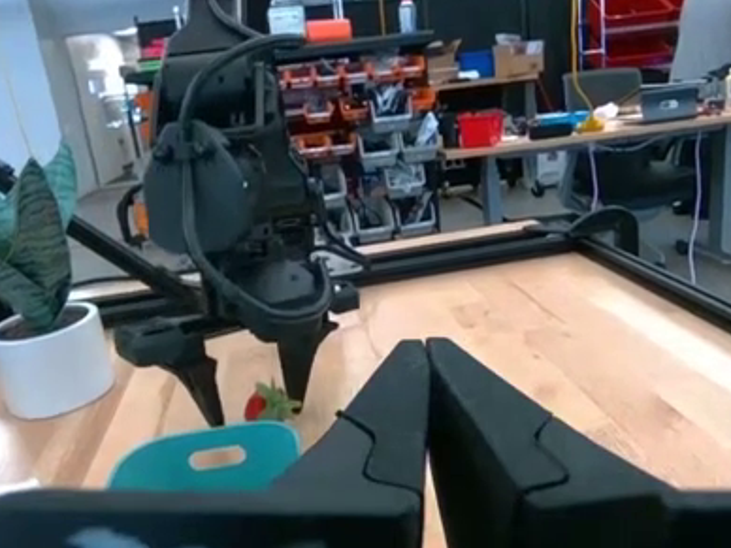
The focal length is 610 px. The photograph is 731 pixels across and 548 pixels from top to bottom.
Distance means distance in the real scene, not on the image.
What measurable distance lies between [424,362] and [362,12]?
502.6 cm

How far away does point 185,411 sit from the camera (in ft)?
1.74

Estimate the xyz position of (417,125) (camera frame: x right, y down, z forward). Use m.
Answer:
(0.209, -0.601, 2.456)

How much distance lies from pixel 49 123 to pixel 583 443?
5.68 m

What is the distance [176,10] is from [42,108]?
1.36 meters

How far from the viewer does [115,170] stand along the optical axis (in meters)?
5.14

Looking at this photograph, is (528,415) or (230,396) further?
(230,396)

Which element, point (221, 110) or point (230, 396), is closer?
point (221, 110)

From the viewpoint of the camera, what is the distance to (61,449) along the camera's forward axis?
19.55 inches

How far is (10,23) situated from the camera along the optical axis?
4739 mm

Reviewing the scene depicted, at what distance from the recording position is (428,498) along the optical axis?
1.255ft

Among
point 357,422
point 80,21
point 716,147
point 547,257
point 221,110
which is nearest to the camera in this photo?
point 357,422

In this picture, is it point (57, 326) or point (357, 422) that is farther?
point (57, 326)

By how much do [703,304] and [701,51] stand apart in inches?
115.10

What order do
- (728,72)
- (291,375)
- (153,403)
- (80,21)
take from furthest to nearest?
(80,21) → (728,72) → (153,403) → (291,375)

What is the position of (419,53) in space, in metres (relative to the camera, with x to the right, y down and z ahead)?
(0.217, -0.893, 2.452)

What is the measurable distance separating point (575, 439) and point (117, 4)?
221.93 inches

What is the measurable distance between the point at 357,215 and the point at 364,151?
268 millimetres

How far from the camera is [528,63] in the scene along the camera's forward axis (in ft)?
13.56

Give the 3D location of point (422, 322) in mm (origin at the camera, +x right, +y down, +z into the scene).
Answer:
(61, 52, 657)

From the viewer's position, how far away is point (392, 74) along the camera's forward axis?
238.3 centimetres

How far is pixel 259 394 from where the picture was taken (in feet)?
1.64

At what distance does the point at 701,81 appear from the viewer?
8.782 ft
